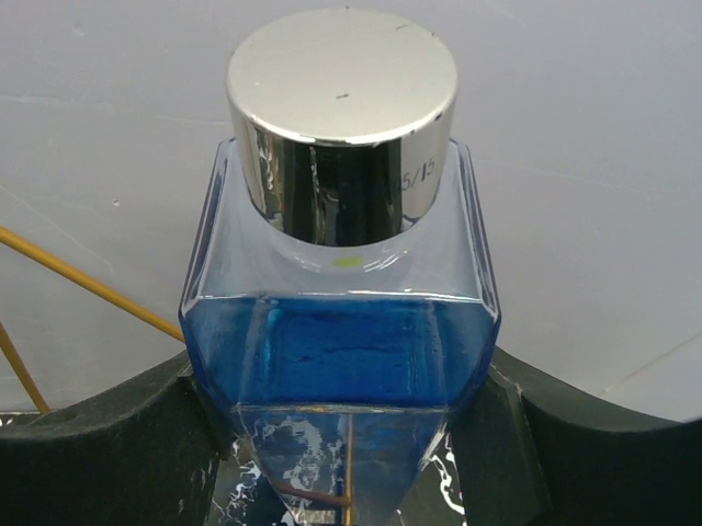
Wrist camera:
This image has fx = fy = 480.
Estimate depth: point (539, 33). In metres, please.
0.168 metres.
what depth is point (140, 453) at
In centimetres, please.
7.7 centimetres.
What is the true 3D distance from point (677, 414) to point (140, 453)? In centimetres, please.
41.0 centimetres.
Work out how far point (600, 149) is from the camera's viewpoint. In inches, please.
8.3 inches.
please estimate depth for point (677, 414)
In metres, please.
0.360 metres.
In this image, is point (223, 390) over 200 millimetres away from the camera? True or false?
False.
